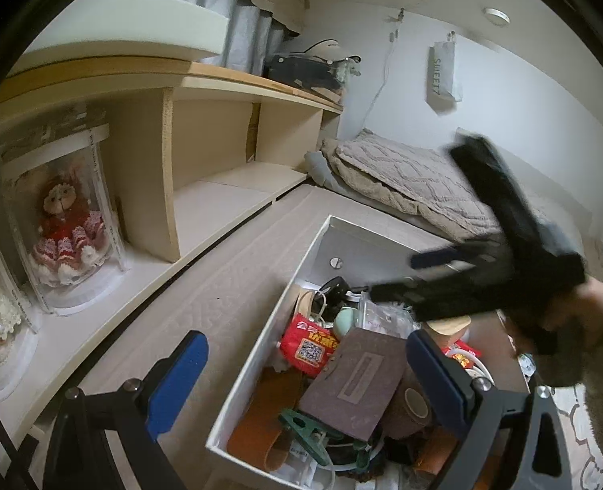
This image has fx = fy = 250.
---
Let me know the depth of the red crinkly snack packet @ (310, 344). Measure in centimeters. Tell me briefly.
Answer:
Depth: 21.6 cm.
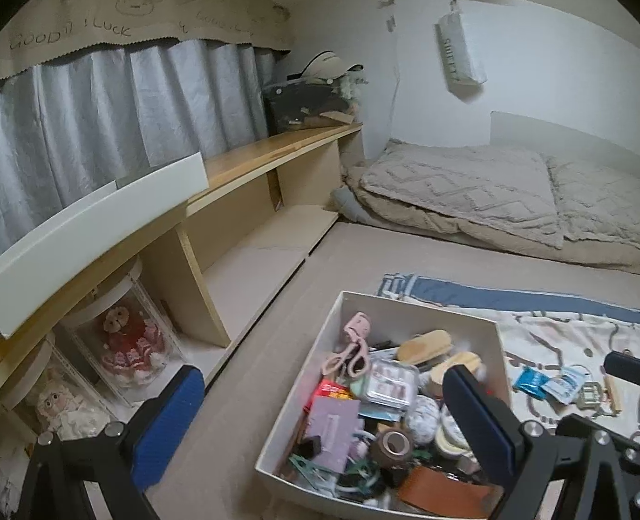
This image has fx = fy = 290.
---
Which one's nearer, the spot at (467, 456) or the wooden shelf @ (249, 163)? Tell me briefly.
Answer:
Should be the spot at (467, 456).
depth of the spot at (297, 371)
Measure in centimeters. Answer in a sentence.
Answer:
It's roughly 46.9 cm from the lens.
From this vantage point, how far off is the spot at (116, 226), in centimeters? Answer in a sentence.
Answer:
That's 23.1 cm.
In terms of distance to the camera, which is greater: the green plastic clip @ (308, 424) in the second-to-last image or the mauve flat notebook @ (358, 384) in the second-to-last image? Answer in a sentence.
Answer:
The more distant is the mauve flat notebook.
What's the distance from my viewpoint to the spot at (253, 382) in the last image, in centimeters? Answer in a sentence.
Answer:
The depth is 45.4 cm.
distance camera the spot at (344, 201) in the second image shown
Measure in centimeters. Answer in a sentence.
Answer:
The camera is 92.9 cm from the spot at (344, 201) in the second image shown.
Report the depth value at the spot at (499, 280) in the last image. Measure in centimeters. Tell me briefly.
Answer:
Close to 64.3 cm.
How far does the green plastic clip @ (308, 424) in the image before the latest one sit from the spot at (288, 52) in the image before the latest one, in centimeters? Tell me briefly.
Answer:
Best guess: 120.4 cm.
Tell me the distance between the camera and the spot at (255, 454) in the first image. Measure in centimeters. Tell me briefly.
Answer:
About 11.6 cm from the camera.
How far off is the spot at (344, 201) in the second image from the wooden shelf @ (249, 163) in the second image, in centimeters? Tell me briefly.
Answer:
roughly 47.9 cm
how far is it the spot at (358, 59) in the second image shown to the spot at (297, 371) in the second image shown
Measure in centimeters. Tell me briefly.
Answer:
approx 121.4 cm
